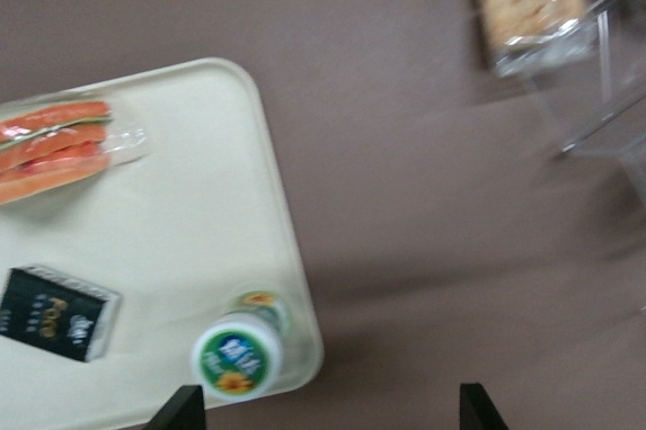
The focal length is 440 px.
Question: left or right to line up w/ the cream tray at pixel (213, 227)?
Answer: Left.

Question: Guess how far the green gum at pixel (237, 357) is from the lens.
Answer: 27.4 centimeters.

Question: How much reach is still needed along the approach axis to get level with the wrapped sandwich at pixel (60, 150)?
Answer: 15.3 centimeters.

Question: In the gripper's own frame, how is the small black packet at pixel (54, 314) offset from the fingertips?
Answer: 22.1 centimeters left; 2.4 centimeters down; 16.3 centimeters forward.

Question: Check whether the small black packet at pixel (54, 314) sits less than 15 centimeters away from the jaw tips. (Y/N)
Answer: N.

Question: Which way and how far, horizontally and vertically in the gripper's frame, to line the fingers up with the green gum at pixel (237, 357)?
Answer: 7.0 centimeters left; 3.6 centimeters down.

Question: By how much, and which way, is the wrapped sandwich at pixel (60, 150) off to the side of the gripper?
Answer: 19.9 centimeters left.

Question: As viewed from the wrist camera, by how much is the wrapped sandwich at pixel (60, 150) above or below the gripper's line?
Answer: 9.6 centimeters up.

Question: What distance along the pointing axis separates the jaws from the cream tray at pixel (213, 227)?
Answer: 19.5 centimeters.

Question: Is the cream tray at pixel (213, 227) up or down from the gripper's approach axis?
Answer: Up.

